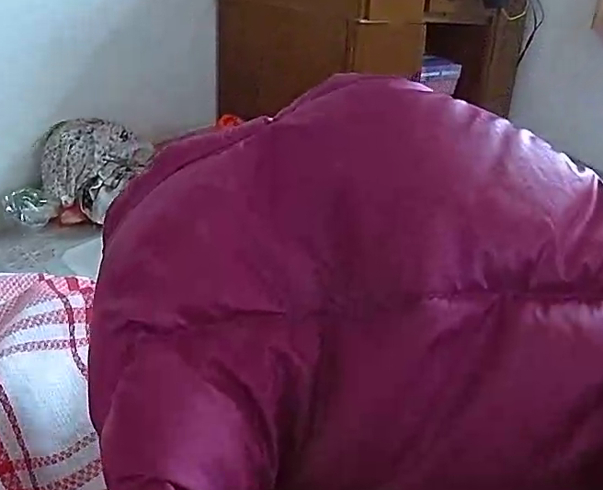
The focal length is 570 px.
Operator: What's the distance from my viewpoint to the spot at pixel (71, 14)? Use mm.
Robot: 1407 millimetres
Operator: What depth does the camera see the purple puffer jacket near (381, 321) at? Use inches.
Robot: 5 inches
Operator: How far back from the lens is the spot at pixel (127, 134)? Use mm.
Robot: 1573 millimetres
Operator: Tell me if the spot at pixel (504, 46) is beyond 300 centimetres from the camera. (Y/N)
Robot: N
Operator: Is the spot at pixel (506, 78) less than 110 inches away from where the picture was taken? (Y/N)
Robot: Y
